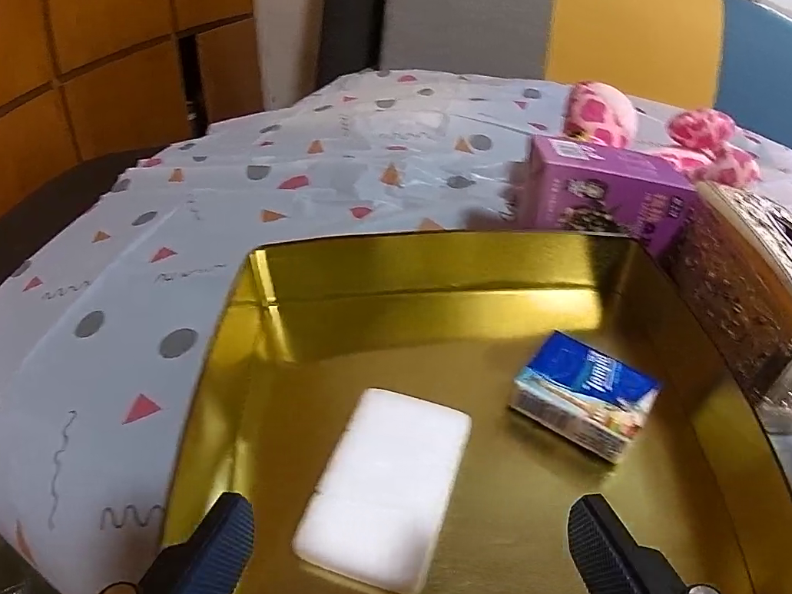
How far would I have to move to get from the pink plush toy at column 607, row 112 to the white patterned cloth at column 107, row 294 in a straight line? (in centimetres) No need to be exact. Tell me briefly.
Best guess: 47 cm.
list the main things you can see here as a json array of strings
["gold tray", "white rectangular block", "blue tempo pack", "purple box", "pink and white spotted toy", "patterned tablecloth", "brown patterned box", "gripper fingers"]
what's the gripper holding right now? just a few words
nothing, it's empty
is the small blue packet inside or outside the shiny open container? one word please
inside
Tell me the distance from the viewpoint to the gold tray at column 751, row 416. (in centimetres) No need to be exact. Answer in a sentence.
I'd say 19 cm.
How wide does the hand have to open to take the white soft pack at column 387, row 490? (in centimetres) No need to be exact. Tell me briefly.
6 cm or so.
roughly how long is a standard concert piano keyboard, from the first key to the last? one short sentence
a full 88-key piano keyboard is about 1.2 metres long.
